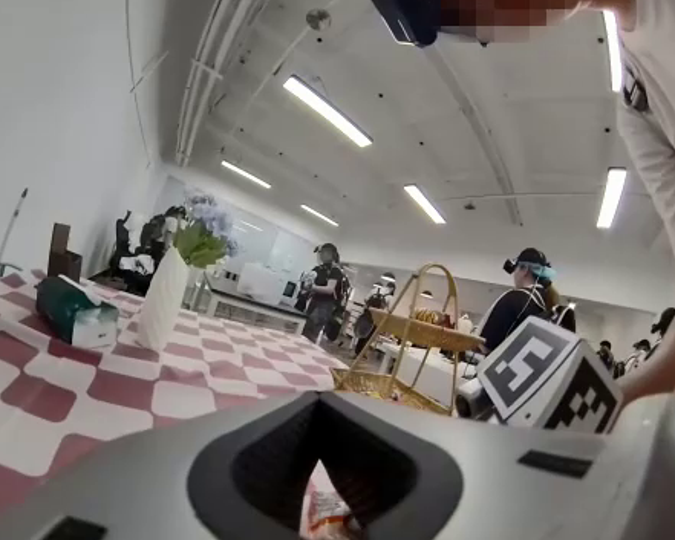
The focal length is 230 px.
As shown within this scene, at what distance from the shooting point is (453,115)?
2.46 m

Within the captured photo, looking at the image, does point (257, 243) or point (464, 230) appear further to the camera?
point (257, 243)

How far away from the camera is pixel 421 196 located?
3293mm

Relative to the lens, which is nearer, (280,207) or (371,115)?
(371,115)

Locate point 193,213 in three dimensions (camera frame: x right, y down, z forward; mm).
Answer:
(-280, -115, 395)

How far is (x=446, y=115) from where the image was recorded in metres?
2.51

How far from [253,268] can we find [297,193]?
14.188 feet

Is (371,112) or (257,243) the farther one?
(257,243)

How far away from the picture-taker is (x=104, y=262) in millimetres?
2304

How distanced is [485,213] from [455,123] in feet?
7.26

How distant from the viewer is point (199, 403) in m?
0.26

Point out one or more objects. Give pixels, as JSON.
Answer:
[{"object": "green box", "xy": [78, 314]}]

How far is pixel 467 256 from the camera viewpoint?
4258mm

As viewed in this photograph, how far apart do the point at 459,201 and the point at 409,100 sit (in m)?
2.33

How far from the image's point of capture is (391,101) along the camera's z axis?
2.60 metres

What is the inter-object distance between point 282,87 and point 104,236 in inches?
123.42

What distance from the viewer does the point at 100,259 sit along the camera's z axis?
83.04 inches

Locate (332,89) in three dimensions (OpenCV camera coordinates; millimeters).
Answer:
(-3, -2390, 2631)
